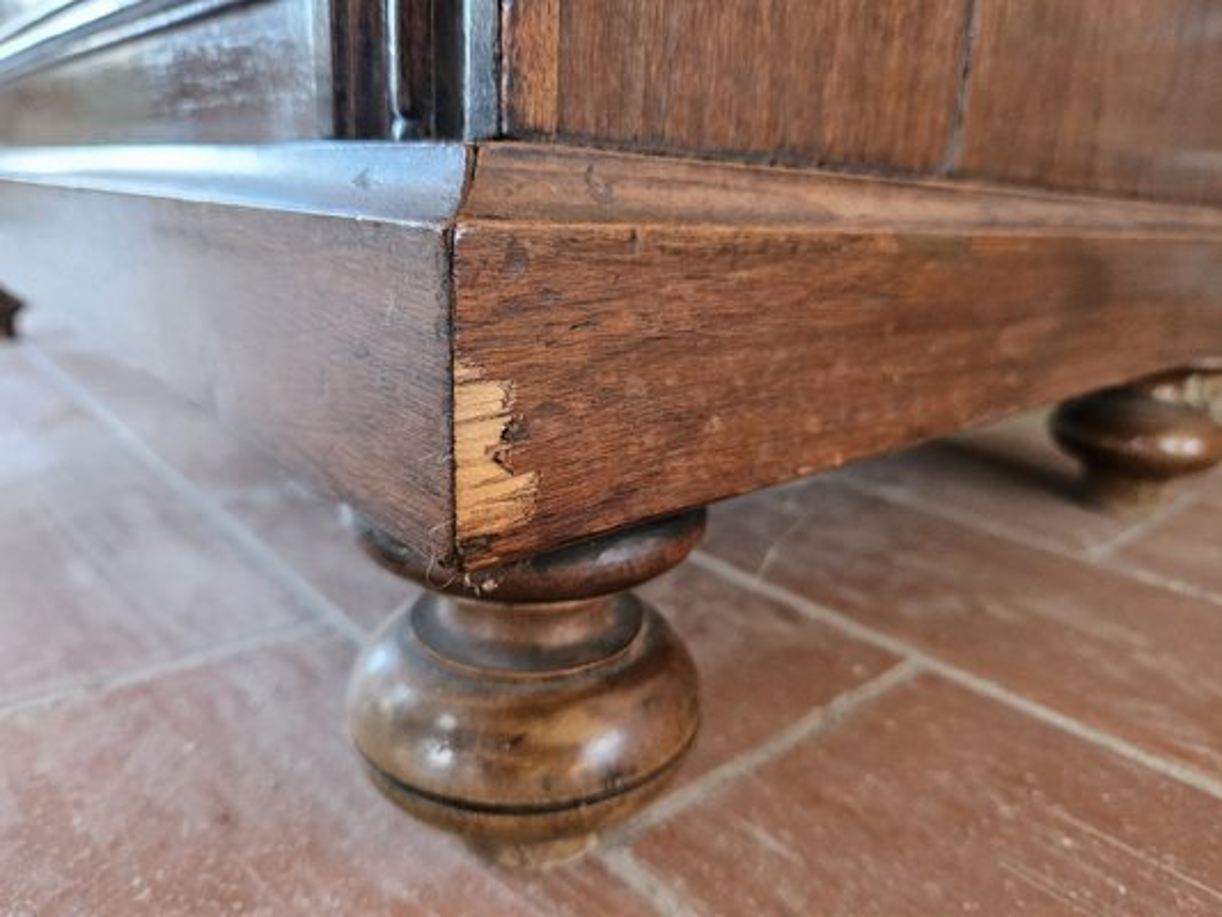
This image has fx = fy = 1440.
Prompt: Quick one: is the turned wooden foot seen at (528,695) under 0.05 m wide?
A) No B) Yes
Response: A) No

